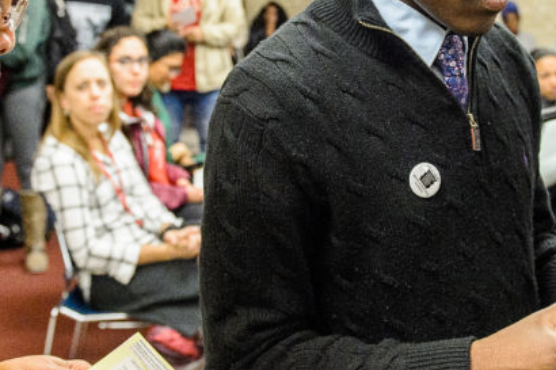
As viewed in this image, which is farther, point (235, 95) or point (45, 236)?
point (45, 236)

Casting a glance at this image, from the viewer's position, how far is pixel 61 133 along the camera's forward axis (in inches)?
143

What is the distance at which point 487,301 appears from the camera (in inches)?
47.7

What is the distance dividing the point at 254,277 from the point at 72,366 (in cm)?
25

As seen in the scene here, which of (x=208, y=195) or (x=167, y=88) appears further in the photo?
(x=167, y=88)

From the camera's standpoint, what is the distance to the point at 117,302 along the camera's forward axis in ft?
11.3

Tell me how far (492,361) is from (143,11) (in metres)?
5.46

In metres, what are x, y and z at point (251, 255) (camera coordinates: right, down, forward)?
(-0.03, 0.08, 1.12)

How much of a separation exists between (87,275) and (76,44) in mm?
2103

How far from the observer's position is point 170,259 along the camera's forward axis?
3.45m

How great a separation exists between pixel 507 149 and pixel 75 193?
2.44 metres

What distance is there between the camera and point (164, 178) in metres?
4.10

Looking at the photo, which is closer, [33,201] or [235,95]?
[235,95]

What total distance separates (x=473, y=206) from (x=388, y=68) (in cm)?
20

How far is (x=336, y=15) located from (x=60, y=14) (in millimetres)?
4005

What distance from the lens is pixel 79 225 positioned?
11.2 ft

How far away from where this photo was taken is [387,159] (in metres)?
1.15

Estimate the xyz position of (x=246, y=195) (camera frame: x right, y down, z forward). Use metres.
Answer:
(-0.04, 0.01, 1.11)

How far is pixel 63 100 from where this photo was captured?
368 centimetres

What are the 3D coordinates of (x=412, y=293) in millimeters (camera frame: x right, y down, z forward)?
(163, 130, 1170)

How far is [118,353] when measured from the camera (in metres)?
1.21
